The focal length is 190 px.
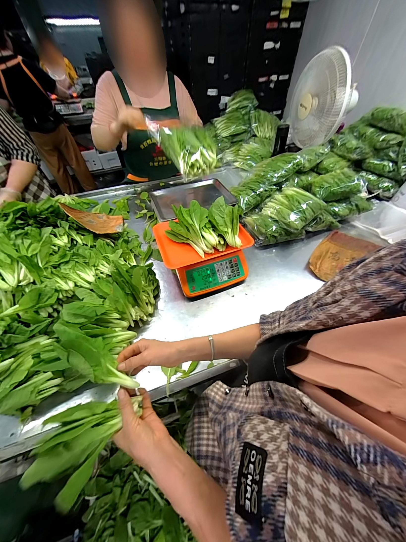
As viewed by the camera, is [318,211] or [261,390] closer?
[261,390]

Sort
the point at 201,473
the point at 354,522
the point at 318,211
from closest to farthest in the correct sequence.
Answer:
1. the point at 354,522
2. the point at 201,473
3. the point at 318,211

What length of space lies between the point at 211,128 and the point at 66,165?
6.343ft

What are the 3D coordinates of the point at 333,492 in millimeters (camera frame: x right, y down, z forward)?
(89, 151, 128)

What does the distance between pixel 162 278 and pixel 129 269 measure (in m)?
0.118

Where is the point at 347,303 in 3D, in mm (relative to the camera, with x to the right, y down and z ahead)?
(147, 33, 191)

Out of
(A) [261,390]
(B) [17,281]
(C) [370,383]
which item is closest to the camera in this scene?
(C) [370,383]

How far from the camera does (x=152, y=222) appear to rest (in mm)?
879

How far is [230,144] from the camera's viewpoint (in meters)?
1.208

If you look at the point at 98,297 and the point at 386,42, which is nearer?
the point at 98,297

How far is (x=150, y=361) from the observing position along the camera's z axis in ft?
1.153

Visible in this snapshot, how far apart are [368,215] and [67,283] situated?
1.317 meters

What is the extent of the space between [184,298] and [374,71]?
1439mm

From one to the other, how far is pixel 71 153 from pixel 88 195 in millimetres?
1659

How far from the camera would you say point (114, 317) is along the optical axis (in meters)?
0.497

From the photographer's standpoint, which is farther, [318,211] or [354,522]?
[318,211]

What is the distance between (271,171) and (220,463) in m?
0.905

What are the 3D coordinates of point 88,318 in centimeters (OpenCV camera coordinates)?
(-29.0, 12.0, 47.5)

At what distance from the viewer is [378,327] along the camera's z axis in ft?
0.543

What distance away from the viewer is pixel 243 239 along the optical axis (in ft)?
2.069

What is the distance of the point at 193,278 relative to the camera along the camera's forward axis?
23.74 inches

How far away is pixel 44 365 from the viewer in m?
0.390

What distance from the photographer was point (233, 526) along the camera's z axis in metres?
0.163
